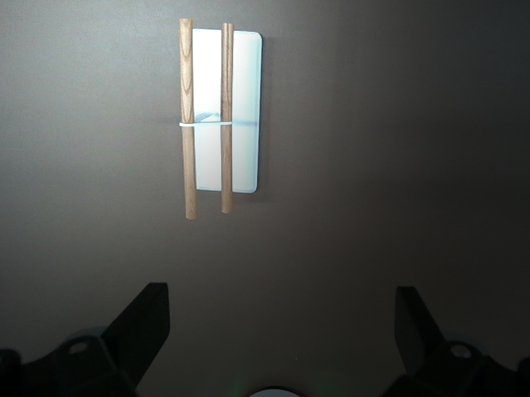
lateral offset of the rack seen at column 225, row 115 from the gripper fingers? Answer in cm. Maybe 9.2 centimetres to the left.
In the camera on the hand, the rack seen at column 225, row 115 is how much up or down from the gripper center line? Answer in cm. Move 9.3 centimetres up.
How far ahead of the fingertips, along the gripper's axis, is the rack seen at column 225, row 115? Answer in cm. Estimated 32.7 centimetres.
